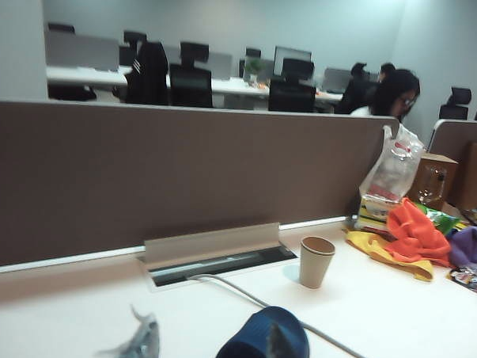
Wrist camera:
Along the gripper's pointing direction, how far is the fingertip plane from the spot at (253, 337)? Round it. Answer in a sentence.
The forward distance from the fingertips along the gripper's axis to the spot at (253, 337) is 11 inches.
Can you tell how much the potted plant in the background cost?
No, I can't tell what the plant cost just from looking at it.
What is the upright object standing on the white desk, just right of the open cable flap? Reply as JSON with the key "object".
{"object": "paper cup"}
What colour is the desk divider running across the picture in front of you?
Dark brown
